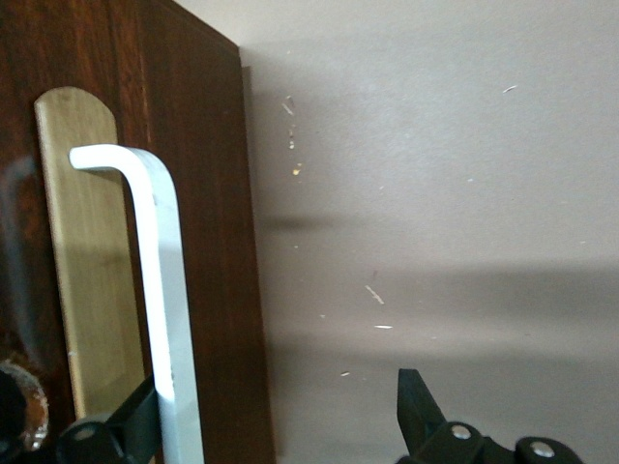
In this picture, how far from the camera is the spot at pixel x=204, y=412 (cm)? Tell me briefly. Roughly 19.7 cm from the viewpoint.
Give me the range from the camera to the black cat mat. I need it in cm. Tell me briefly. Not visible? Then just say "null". null
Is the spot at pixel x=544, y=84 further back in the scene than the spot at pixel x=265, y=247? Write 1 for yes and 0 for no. 0
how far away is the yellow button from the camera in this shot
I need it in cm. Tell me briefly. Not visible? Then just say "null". null
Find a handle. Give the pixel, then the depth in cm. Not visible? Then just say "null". x=160, y=290, 12.7 cm
